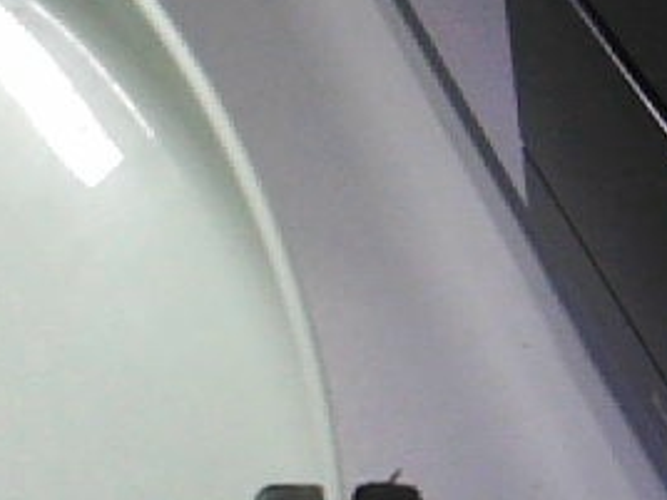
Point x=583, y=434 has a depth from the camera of 4.0 ft.
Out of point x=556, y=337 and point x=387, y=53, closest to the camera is point x=556, y=337.
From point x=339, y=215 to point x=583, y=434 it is 1.3 ft.
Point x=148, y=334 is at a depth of 0.5 ft.
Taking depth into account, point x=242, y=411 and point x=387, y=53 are 4.8 ft apart.
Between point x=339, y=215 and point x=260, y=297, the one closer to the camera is point x=260, y=297.
